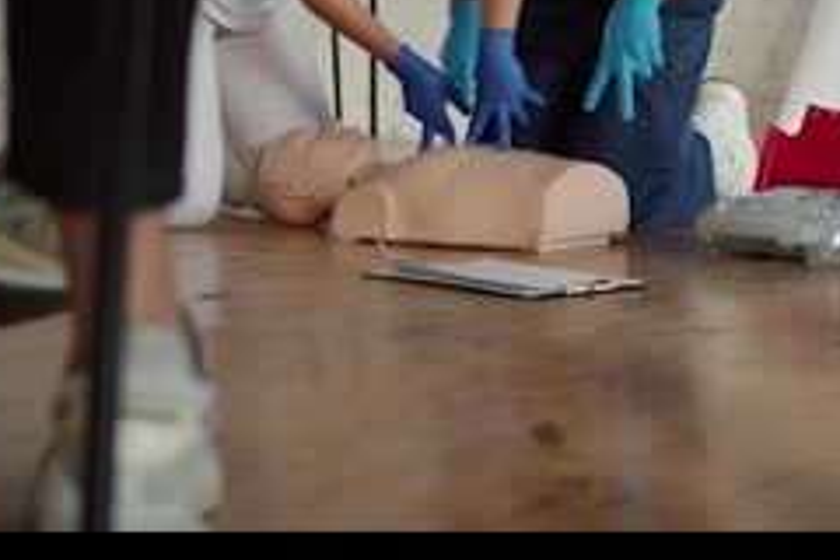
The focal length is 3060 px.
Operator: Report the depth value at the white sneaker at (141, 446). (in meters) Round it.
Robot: 2.14 meters
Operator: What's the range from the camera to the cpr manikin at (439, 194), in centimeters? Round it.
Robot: 361 centimeters
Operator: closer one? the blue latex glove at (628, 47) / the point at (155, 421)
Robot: the point at (155, 421)
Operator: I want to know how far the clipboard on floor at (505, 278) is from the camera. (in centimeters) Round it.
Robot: 323 centimeters
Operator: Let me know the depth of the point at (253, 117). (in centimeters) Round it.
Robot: 419 centimeters
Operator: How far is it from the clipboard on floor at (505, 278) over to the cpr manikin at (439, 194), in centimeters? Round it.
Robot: 39 centimeters
